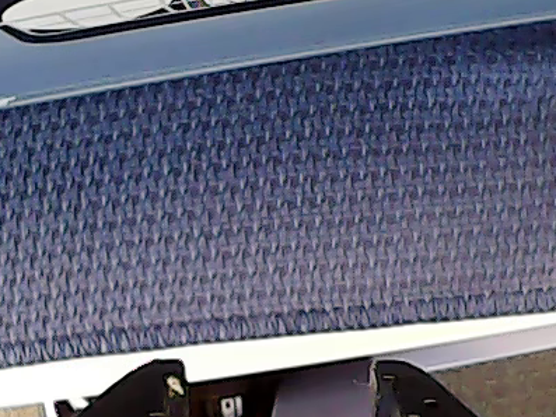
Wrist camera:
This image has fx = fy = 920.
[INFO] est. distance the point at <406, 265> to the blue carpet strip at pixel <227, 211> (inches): 2.3
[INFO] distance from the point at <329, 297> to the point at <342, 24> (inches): 3.4
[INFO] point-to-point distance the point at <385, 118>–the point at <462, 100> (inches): 1.0
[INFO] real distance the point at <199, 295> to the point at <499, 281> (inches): 3.8
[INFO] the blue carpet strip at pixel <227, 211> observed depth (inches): 11.4
